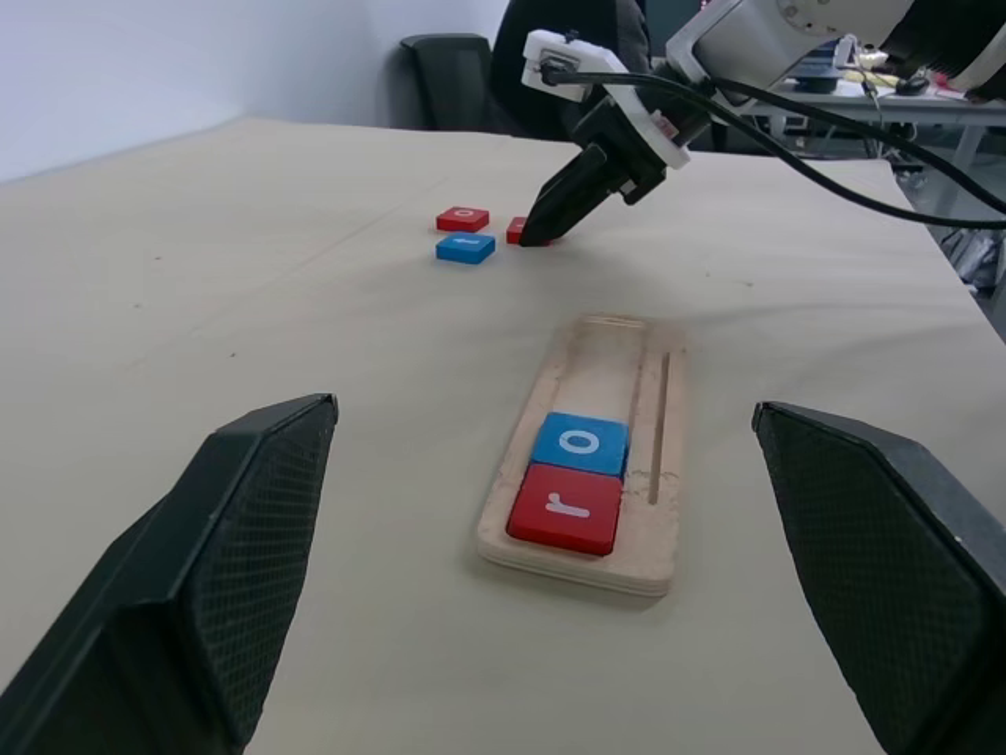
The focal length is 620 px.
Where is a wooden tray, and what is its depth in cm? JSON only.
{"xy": [613, 368], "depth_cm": 29.7}
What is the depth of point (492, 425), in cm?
27.1
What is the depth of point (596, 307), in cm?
37.4
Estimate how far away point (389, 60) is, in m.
1.020
